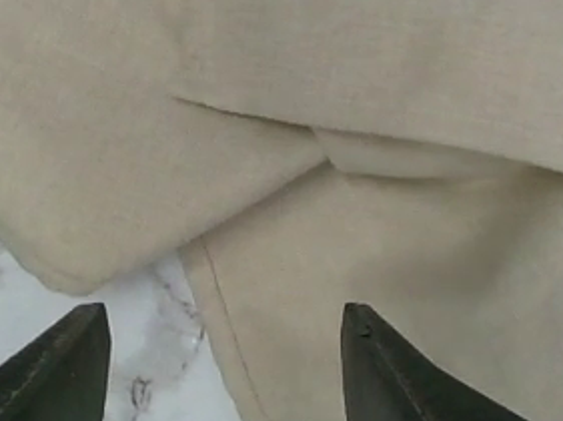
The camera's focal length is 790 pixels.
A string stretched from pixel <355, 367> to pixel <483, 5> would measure fourteen centimetres.
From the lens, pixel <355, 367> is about thirteen centimetres away.
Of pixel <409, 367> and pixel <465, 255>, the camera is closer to pixel <409, 367>.
